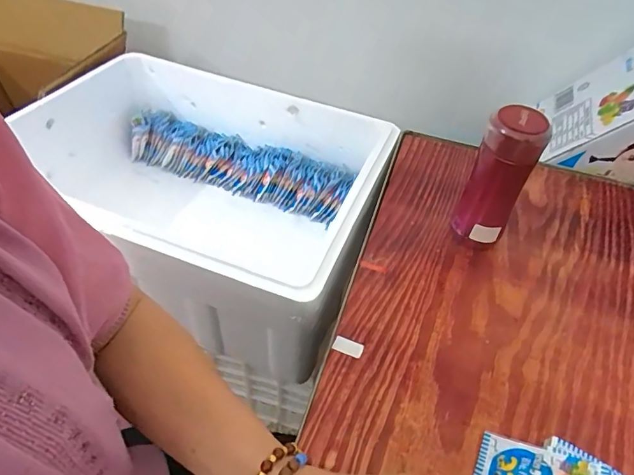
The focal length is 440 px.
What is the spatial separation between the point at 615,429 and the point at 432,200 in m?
0.358

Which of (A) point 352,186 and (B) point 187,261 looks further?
(A) point 352,186

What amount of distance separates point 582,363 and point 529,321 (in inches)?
2.73

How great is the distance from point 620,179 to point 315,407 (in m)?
0.648

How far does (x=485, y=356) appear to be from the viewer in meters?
0.482

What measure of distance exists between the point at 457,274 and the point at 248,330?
11.18 inches

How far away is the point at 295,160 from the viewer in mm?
862

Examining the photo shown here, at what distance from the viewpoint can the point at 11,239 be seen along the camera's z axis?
0.229m

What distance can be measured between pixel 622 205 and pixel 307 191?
530 millimetres

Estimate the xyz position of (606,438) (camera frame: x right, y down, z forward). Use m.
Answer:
(0.292, 0.203, 0.431)

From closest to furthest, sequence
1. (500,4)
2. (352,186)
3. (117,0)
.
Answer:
1. (500,4)
2. (352,186)
3. (117,0)

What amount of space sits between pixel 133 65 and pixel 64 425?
0.813m

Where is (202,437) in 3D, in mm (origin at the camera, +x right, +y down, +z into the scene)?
(-80, 142, 316)

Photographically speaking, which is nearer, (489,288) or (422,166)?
(489,288)

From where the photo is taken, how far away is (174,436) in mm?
326

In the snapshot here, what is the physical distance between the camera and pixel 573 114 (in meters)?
0.769

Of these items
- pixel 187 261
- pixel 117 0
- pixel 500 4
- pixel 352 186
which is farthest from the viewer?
pixel 117 0

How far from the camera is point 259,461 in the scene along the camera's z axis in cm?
30.1

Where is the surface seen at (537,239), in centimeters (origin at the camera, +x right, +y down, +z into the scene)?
(31.2, 0.2, 60.9)

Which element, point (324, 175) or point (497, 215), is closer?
point (497, 215)

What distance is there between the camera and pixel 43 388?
21.9 cm

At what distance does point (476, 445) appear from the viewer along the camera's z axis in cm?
41.7

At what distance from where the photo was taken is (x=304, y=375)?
666mm
